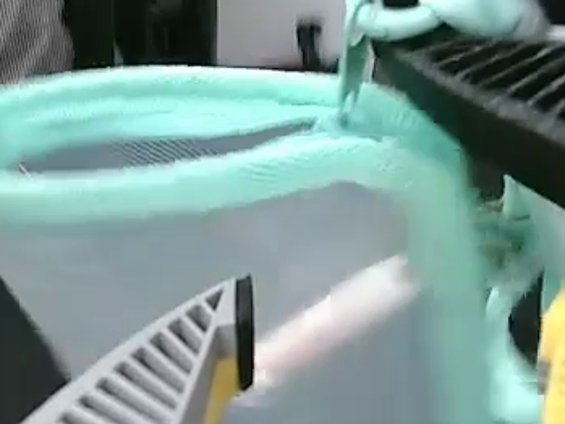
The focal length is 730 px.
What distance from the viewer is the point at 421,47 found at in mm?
118

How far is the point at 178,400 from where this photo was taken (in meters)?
0.101

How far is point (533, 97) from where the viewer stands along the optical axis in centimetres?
10.4

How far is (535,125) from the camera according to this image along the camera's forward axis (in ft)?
0.323

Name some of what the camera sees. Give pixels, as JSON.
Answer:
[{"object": "pouch", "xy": [242, 269]}]

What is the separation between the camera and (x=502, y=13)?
0.113 meters

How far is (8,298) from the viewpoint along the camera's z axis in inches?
16.96

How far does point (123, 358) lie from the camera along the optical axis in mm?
108

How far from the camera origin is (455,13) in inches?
4.51
